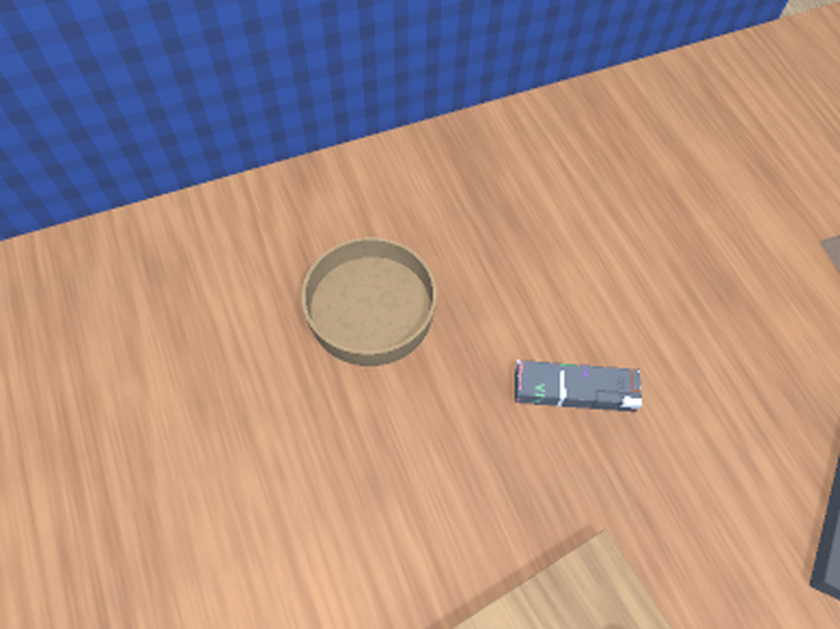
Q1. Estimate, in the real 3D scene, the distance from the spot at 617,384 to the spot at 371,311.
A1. 4.9 inches

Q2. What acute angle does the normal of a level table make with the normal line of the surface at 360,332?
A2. 0°

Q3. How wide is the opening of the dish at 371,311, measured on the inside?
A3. 2.4 inches

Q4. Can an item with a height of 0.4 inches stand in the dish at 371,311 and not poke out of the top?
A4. yes

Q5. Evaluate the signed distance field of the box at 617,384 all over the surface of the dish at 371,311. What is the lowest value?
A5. 1.8 inches

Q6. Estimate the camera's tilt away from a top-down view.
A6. 28°

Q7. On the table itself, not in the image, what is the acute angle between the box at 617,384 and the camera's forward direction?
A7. 87°

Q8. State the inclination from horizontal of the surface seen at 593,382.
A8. 0°

